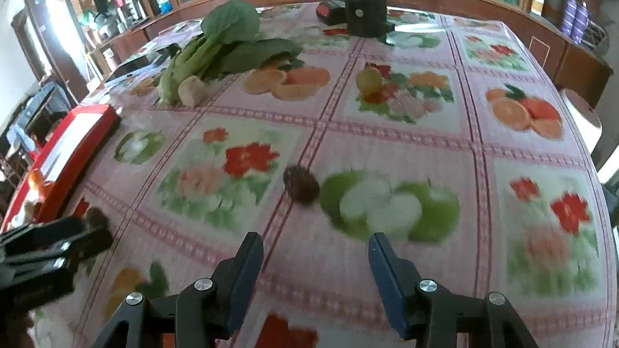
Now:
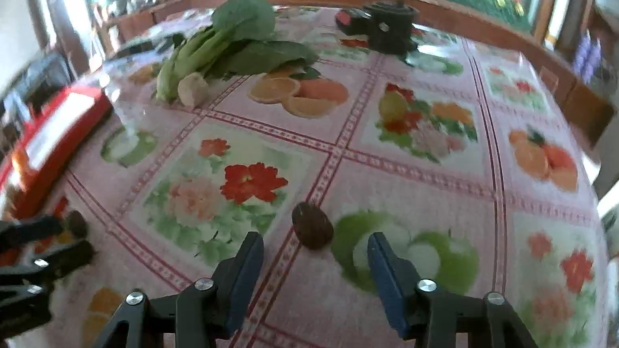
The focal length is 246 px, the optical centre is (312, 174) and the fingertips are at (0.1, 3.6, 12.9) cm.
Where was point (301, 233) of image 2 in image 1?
[291, 191]
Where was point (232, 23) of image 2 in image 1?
[221, 28]
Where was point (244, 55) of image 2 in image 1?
[234, 56]
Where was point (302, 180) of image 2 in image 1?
[292, 151]
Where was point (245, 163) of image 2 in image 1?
[242, 144]
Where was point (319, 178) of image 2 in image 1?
[306, 148]
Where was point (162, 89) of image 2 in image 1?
[164, 95]
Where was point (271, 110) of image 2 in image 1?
[263, 98]
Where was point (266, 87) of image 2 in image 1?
[256, 80]
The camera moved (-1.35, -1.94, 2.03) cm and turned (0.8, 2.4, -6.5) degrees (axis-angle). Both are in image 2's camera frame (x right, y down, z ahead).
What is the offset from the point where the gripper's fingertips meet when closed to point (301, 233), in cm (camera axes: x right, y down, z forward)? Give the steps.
In image 1: (291, 191)
Lens distortion: small
With the camera's turn undone = (291, 191) rotated by (-0.8, -2.4, 6.5) degrees = (279, 191)
Shift in y = 191 - 233 = -42 px
Pixels from centre = 191 - 174 = 17 px
Depth = (focal length × move down - pixels from centre × move ahead) / shift = (246 × (-1.94) - 17 × 2.03) / (-42) = (-477.24 - 34.51) / (-42) = -511.75 / (-42) = 12.2 cm
Right of the camera = (x - centre x) × depth / focal length = (301 - 312) × 12.2 / 246 = -0.5 cm
Down from the camera = (y - centre y) × depth / focal length = (233 - 174) × 12.2 / 246 = 2.9 cm
From the fingertips = (right, down, depth) - fingertips = (-0.5, 2.9, 12.2) - (0.1, 3.6, 12.9) = (-0.6, -0.7, -0.7) cm
Is that point where the fingertips would close? yes
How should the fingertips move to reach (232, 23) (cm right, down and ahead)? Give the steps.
In image 1: (221, 28)
Lens distortion: too large to triangulate
Depth by eye ≈ 24.1 cm
Right of the camera ≈ -9.6 cm
Down from the camera ≈ -18.1 cm
From the fingertips = (right, down, depth) - fingertips = (-9.6, -18.1, 24.1) - (0.1, 3.6, 12.9) = (-9.7, -21.7, 11.2) cm
Is that point where the fingertips would close? no
